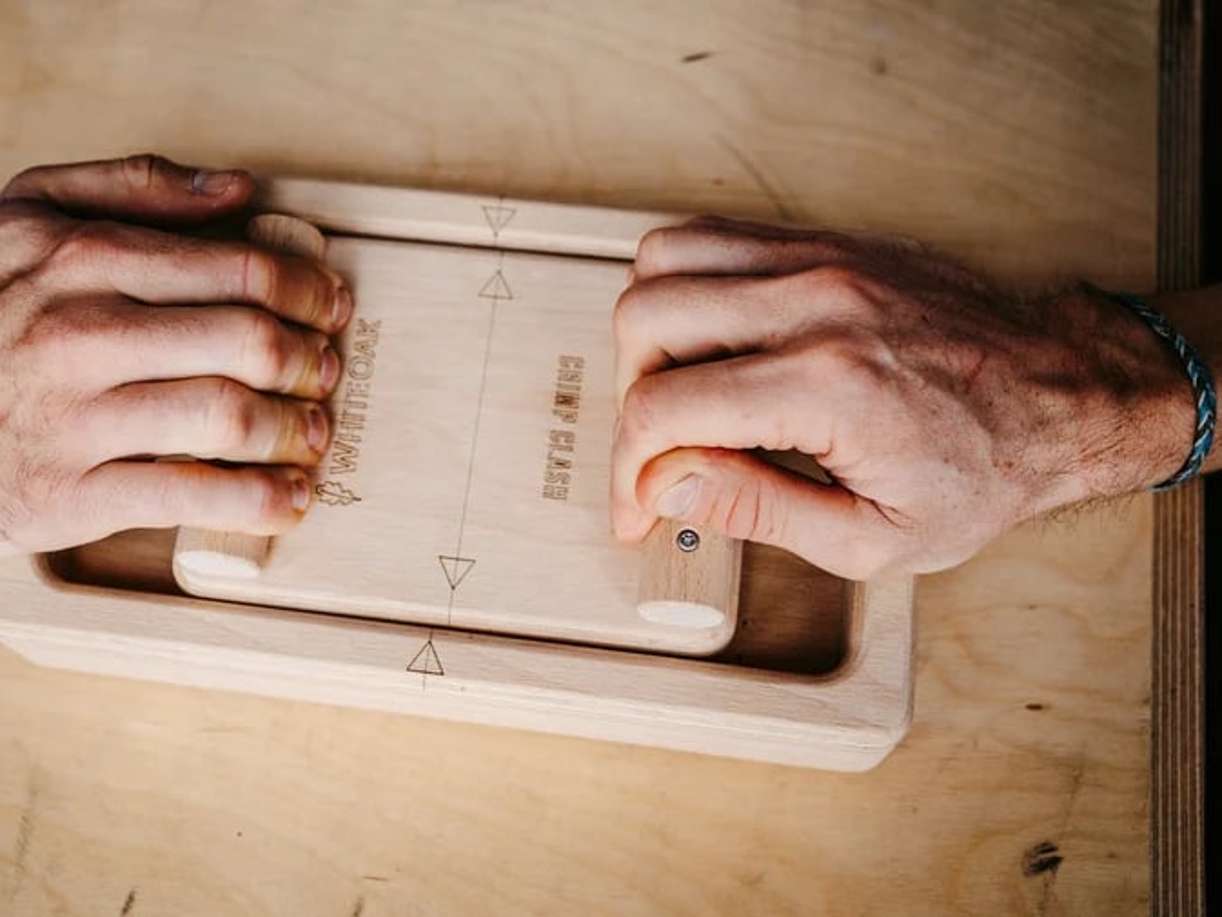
The blue braided bracelet at [1197, 387] lies at a distance from the light wood crimp board at [478, 523] of about 9.5 inches.
